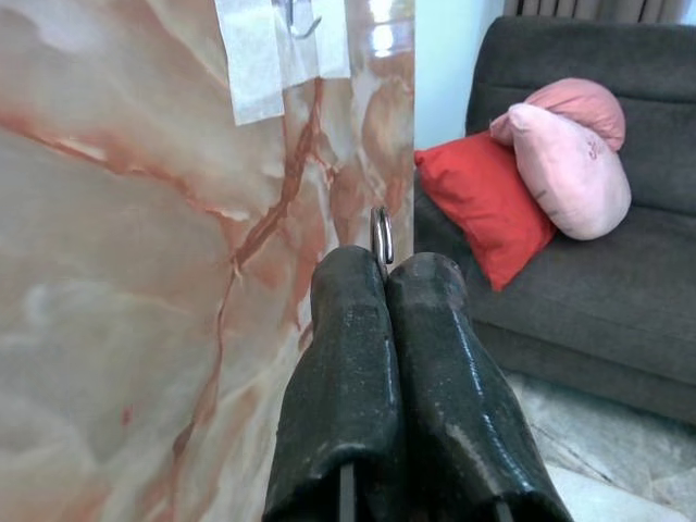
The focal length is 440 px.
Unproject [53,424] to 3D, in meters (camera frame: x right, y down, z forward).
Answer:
(-0.092, 0.051, 0.136)

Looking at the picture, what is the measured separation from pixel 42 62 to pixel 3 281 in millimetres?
60

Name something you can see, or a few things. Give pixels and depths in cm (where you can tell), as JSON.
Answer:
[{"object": "empty hook", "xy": [301, 35], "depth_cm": 21.3}, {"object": "metal key ring", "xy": [382, 234]}]

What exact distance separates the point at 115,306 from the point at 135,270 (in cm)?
1.4

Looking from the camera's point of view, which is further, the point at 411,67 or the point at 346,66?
the point at 411,67

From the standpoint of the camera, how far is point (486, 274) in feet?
3.05

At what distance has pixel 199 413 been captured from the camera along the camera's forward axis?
19.4cm

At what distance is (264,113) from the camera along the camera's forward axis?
0.20 m

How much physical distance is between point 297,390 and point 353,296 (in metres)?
0.02

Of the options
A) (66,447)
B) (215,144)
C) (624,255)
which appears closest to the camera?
(66,447)

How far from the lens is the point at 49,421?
0.441 ft

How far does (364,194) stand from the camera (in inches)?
12.12

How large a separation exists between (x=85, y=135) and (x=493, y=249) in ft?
2.80

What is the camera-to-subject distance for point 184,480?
19.2 centimetres

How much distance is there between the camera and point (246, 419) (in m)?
0.23

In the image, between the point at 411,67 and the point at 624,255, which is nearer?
the point at 411,67

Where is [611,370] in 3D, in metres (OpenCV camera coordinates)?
(0.556, 0.236, 0.934)

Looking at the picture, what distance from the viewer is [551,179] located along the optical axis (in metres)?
0.88
